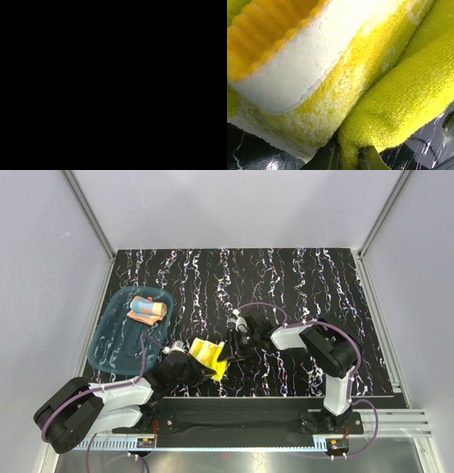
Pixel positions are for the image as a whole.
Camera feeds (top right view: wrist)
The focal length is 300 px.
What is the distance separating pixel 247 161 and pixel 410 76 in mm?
74

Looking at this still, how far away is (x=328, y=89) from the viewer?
0.338ft

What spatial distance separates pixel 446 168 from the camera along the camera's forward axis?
45.7cm

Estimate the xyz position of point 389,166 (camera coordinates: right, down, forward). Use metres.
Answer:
(0.041, 0.067, 0.242)

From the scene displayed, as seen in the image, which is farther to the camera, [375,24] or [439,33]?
[439,33]

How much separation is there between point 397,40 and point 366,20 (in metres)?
0.031

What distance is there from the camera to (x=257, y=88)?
0.278 ft

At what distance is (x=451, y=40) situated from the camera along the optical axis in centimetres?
12.7

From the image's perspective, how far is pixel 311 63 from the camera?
3.63 inches

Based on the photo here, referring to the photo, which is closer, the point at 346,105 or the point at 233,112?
the point at 233,112

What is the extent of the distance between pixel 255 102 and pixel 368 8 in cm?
4.8

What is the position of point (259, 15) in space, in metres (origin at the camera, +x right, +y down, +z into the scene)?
(-0.022, -0.019, 0.083)

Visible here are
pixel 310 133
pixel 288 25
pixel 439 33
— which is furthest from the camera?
pixel 439 33

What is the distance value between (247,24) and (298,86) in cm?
2.3

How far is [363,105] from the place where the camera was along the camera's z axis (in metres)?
0.123

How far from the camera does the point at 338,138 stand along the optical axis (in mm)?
126

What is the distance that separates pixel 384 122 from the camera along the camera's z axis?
0.120 metres

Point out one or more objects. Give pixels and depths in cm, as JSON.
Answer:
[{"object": "roll", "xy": [300, 34], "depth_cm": 8.6}]
